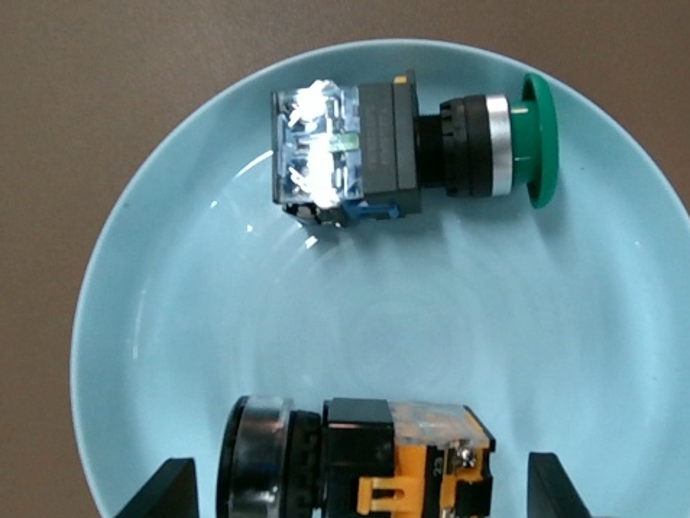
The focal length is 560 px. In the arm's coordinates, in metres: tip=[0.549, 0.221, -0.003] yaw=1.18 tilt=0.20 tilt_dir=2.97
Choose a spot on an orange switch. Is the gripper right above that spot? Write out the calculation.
Orange switch: at (369, 470)
Spot straight below the gripper: (365, 467)
Error right in the picture: about 0.004 m
Error up in the picture: about 0.006 m
Picture right, in the arm's axes = (cos(yaw), sin(yaw)) = (cos(1.18), sin(1.18)) = (0.381, 0.925)
Picture up, in the arm's axes = (-sin(yaw), cos(yaw)) = (-0.925, 0.381)
Move = error right * picture right + error up * picture up = 0.004 * (0.381, 0.925) + 0.006 * (-0.925, 0.381) = (-0.004, 0.006) m
Target = tip + move = (0.549, 0.221) + (-0.004, 0.006) = (0.545, 0.227) m
Length of the move = sqrt((-0.004)^2 + 0.006^2) = 0.007 m
Lined up (within 0.02 m)? 0.007 < 0.02, so yes
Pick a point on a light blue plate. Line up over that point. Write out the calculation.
Light blue plate: at (411, 321)
Spot straight below the gripper: (365, 467)
Error right in the picture: about 0.014 m
Error up in the picture: about 0.042 m
Picture right, in the arm's axes = (cos(yaw), sin(yaw)) = (cos(1.18), sin(1.18)) = (0.381, 0.925)
Picture up, in the arm's axes = (-sin(yaw), cos(yaw)) = (-0.925, 0.381)
Move = error right * picture right + error up * picture up = 0.014 * (0.381, 0.925) + 0.042 * (-0.925, 0.381) = (-0.034, 0.029) m
Target = tip + move = (0.549, 0.221) + (-0.034, 0.029) = (0.515, 0.250) m
Length of the move = sqrt((-0.034)^2 + 0.029^2) = 0.045 m
Lined up to begin with (within 0.02 m)? 0.045 >= 0.02, so no
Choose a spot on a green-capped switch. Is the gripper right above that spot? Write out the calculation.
Green-capped switch: at (397, 148)
Spot straight below the gripper: (365, 467)
Error right in the picture: about 0.012 m
Error up in the picture: about 0.089 m
Picture right, in the arm's axes = (cos(yaw), sin(yaw)) = (cos(1.18), sin(1.18)) = (0.381, 0.925)
Picture up, in the arm's axes = (-sin(yaw), cos(yaw)) = (-0.925, 0.381)
Move = error right * picture right + error up * picture up = 0.012 * (0.381, 0.925) + 0.089 * (-0.925, 0.381) = (-0.078, 0.045) m
Target = tip + move = (0.549, 0.221) + (-0.078, 0.045) = (0.471, 0.266) m
Length of the move = sqrt((-0.078)^2 + 0.045^2) = 0.090 m
Lined up (within 0.02 m)? 0.090 >= 0.02, so no
